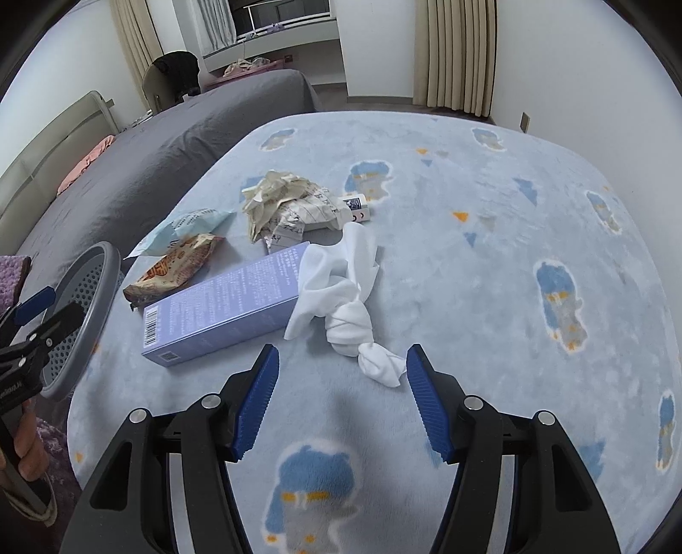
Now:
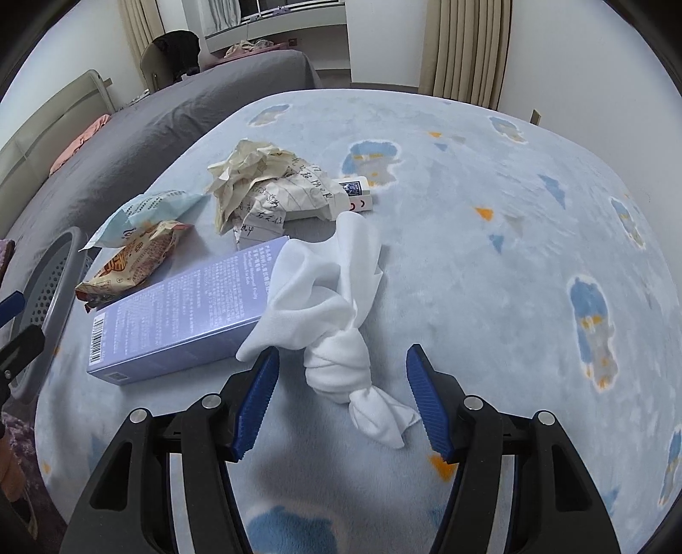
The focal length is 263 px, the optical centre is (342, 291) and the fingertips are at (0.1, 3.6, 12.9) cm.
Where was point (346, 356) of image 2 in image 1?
[355, 318]
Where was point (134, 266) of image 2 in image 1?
[178, 270]
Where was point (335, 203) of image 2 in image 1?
[341, 216]
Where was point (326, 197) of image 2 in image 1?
[334, 212]
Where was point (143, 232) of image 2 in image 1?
[182, 243]
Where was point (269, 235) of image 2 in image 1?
[292, 242]
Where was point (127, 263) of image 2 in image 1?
[170, 268]
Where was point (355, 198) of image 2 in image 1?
[356, 212]
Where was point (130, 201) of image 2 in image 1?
[168, 217]
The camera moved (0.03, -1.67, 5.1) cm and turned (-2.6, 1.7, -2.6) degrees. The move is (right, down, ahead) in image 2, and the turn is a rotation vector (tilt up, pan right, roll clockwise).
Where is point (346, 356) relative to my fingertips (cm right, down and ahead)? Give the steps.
In image 1: (355, 318)
Lens distortion: small
Corrected for the turn = (355, 318) rotated by (2.6, -1.7, 2.6) degrees = (346, 306)
Shift in y = 306 - 356 = -50 px
Pixels from centre = 306 - 291 = 15 px
Depth = (focal length * move down - pixels from centre * move ahead) / shift = (263 * (-1.67) - 15 * 5.1) / (-50) = (-439.21 - 76.5) / (-50) = -515.71 / (-50) = 10.3 cm
Right of the camera = (x - centre x) * depth / focal length = (346 - 342) * 10.3 / 263 = 0.2 cm
Down from the camera = (y - centre y) * depth / focal length = (356 - 291) * 10.3 / 263 = 2.5 cm
From the fingertips = (right, down, depth) - fingertips = (0.2, 2.5, 10.3) - (0.1, 3.6, 12.9) = (0.1, -1.1, -2.6) cm
Between the fingers? maybe
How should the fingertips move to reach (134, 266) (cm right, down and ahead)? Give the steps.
In image 1: (178, 270)
Lens distortion: too large to triangulate
Estimated depth: about 15.2 cm
Right of the camera: about -15.7 cm
Down from the camera: about -1.9 cm
From the fingertips = (right, down, depth) - fingertips = (-15.7, -1.9, 15.2) - (0.1, 3.6, 12.9) = (-15.8, -5.5, 2.3) cm
Between the fingers? no
